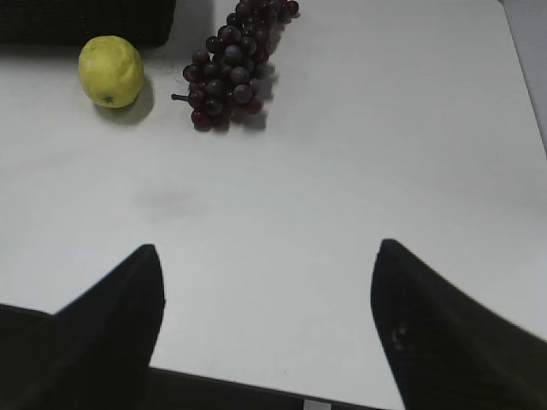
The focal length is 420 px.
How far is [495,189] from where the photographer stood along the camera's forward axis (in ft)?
1.29

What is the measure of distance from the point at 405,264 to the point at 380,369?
24.3 centimetres

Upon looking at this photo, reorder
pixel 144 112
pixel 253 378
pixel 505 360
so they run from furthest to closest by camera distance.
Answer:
pixel 144 112, pixel 253 378, pixel 505 360

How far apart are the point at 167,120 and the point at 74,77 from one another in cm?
11.5

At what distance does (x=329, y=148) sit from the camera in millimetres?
414

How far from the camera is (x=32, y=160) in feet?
1.28

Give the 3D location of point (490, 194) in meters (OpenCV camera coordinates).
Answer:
(0.198, 0.004, 0.390)

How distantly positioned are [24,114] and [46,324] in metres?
0.41

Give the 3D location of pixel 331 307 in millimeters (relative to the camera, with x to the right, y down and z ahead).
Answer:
(45, 96, 340)

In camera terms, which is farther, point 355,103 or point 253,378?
point 355,103

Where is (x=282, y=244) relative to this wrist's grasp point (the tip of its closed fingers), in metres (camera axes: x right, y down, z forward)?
(0.007, 0.024, 0.250)

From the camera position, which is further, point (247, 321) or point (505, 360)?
point (247, 321)

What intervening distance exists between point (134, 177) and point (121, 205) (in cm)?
3.1

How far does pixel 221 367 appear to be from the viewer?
309 mm

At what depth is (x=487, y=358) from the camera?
0.07 m

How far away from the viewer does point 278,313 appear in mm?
334

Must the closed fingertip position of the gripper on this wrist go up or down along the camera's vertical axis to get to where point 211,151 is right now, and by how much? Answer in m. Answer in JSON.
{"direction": "up", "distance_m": 0.063}

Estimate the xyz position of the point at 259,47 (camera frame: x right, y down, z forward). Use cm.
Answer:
(-1.5, -13.3, 39.3)

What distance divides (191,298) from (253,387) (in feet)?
0.27

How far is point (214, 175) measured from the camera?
1.316 feet

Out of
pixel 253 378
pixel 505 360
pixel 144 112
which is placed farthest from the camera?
pixel 144 112

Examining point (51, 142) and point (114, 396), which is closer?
point (114, 396)

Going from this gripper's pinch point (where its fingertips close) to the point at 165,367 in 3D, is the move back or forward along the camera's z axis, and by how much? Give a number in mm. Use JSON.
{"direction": "forward", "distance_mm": 188}

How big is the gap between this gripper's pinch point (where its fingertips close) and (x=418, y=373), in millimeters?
46

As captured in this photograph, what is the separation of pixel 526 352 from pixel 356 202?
32.2cm

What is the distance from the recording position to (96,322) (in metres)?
0.08

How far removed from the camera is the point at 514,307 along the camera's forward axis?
338mm
